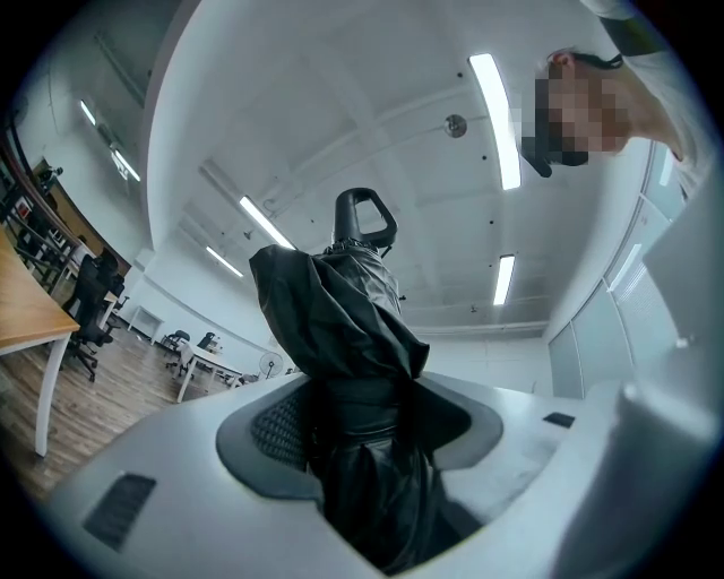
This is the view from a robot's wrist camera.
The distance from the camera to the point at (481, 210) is 230.9 centimeters.
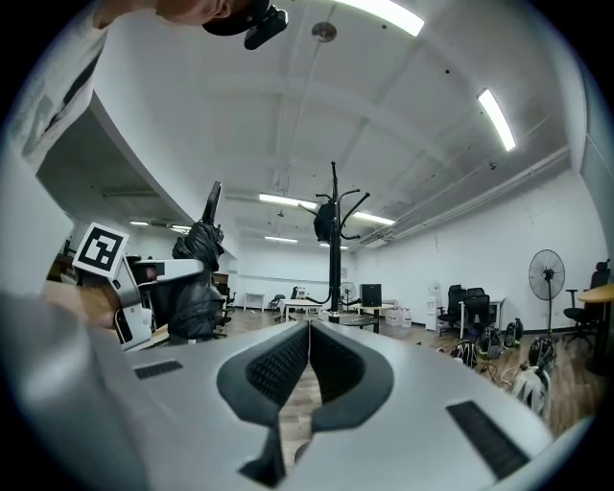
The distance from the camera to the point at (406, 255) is 425.1 centimeters.
